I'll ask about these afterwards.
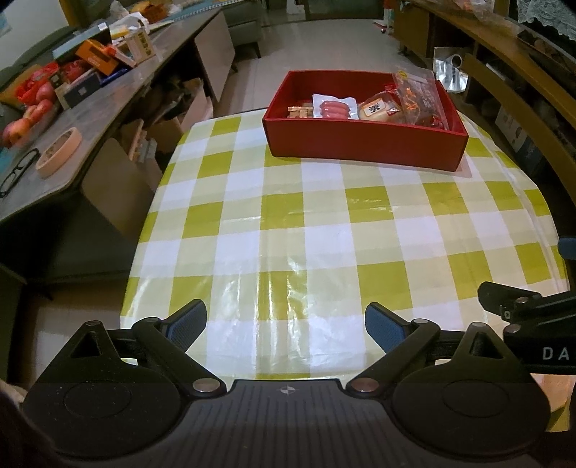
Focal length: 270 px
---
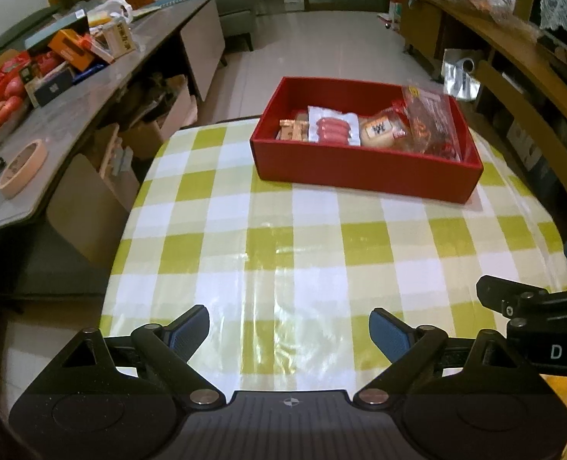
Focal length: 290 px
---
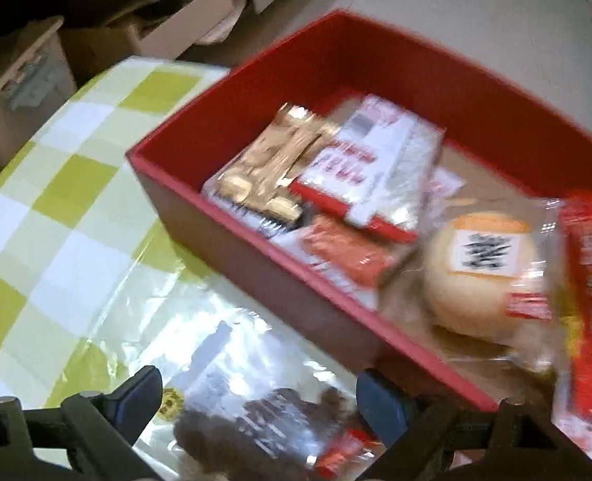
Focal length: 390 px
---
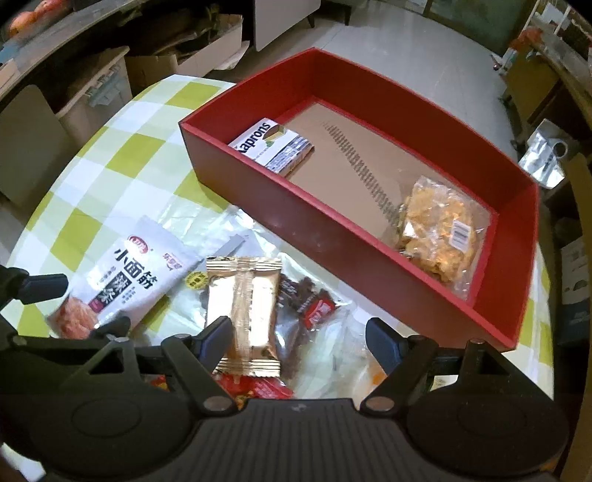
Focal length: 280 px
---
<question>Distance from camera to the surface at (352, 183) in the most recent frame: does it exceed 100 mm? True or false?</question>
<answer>true</answer>
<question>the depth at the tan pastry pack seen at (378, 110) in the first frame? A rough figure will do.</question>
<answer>about 338 mm</answer>
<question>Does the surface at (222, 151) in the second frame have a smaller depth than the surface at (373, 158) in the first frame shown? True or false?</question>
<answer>false</answer>
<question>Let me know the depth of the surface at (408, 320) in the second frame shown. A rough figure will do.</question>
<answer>about 256 mm</answer>
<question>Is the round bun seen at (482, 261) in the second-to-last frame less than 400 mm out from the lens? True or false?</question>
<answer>true</answer>
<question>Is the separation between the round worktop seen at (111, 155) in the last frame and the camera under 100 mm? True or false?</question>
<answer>false</answer>
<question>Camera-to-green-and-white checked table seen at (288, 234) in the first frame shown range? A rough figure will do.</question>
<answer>about 318 mm</answer>
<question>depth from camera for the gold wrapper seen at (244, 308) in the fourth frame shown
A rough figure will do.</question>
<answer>about 162 mm</answer>
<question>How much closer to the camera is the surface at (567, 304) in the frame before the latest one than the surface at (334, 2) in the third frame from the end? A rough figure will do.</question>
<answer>1645 mm</answer>
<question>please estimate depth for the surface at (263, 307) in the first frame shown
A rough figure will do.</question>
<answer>about 277 mm</answer>
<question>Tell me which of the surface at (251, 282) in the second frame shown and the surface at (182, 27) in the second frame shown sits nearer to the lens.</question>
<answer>the surface at (251, 282) in the second frame shown</answer>
